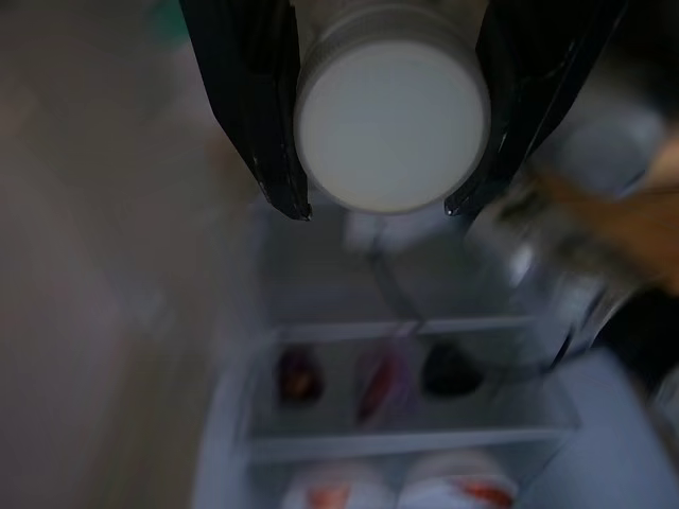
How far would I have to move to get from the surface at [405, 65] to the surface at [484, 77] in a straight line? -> about 1.8cm
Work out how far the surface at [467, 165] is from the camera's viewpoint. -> about 7.7cm
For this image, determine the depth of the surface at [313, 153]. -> about 7.6cm
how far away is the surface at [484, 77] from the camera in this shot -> about 7.6cm
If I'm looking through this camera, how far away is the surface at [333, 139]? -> about 7.4cm
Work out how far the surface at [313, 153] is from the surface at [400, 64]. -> about 2.1cm
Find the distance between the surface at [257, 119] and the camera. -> about 7.2cm
